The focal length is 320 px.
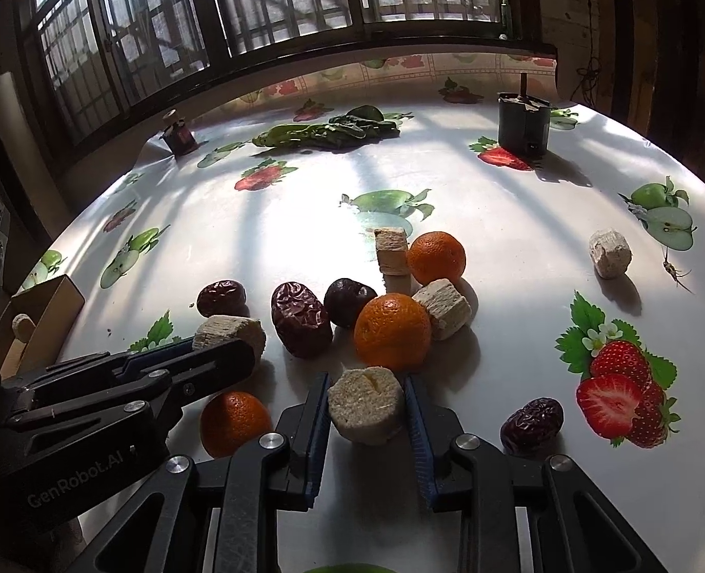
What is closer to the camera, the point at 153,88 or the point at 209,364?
the point at 209,364

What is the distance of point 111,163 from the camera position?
1.221 metres

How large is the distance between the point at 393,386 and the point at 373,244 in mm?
120

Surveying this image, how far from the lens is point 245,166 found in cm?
36.4

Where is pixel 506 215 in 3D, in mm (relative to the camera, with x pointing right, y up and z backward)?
(110, 52, -204)

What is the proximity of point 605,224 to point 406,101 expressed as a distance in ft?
1.326

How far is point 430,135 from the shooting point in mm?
335

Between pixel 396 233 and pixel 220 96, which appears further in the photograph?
pixel 220 96

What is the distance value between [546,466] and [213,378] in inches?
4.52

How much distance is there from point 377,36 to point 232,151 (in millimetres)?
876

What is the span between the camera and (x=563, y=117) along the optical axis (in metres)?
0.338

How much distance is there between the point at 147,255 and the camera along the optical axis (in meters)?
0.263

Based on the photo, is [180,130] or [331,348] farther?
[180,130]

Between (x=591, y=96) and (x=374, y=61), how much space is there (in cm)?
107.5

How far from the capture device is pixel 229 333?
13.4cm

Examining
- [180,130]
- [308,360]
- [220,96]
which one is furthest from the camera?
[220,96]

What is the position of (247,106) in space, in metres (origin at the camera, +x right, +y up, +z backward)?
(-0.220, 0.374, -0.551)

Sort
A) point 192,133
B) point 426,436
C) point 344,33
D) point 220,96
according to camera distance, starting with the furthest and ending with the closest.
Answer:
point 220,96
point 344,33
point 192,133
point 426,436

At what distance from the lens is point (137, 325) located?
19.3 centimetres

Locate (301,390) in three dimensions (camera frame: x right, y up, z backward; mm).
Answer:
(-24, -48, -140)

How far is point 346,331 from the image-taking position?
0.158 m

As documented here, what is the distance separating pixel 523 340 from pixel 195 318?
0.632ft

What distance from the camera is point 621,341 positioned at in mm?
117
